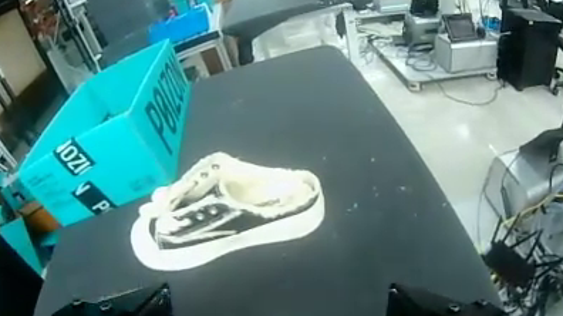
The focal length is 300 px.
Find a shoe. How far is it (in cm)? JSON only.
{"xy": [232, 204], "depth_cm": 30.9}
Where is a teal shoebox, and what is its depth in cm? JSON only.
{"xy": [108, 147], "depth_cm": 40.6}
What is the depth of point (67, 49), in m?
2.941
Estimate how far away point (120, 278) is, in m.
0.381
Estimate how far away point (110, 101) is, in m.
0.730
